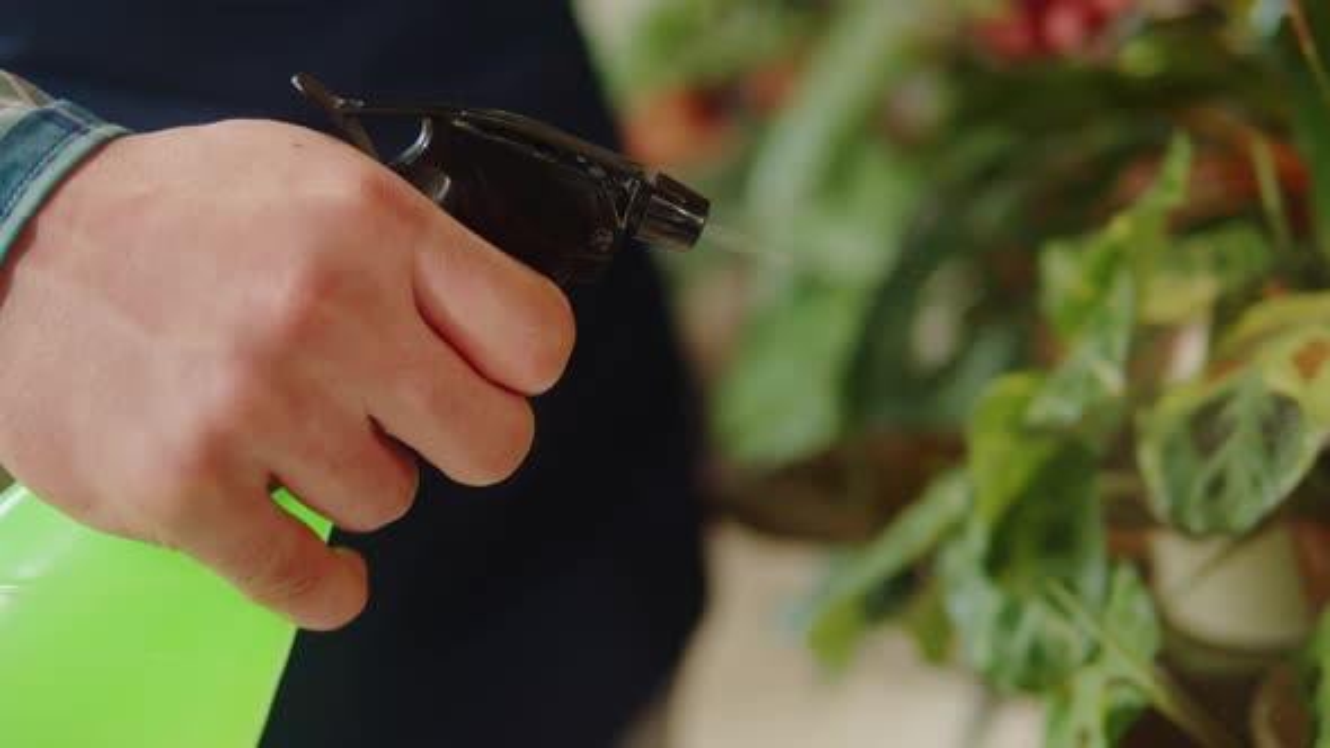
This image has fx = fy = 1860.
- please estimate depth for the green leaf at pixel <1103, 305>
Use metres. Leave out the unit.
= 0.512
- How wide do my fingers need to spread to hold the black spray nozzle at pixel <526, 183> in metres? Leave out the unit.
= 0.028
